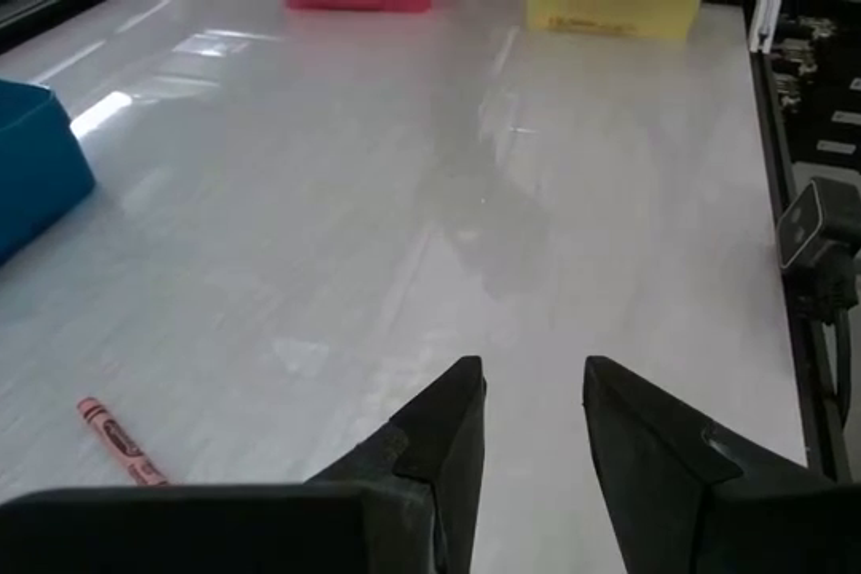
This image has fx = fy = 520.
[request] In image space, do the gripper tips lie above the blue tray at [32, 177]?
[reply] No.
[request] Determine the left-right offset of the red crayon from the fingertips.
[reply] Left: 17.7 centimeters.
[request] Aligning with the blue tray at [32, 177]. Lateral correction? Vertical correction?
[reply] Left: 28.9 centimeters / up: 1.6 centimeters.
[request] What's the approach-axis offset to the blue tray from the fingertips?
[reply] 22.1 centimeters.
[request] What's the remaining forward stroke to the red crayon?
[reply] 10.1 centimeters.
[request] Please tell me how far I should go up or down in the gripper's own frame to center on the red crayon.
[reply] Down: 9.6 centimeters.
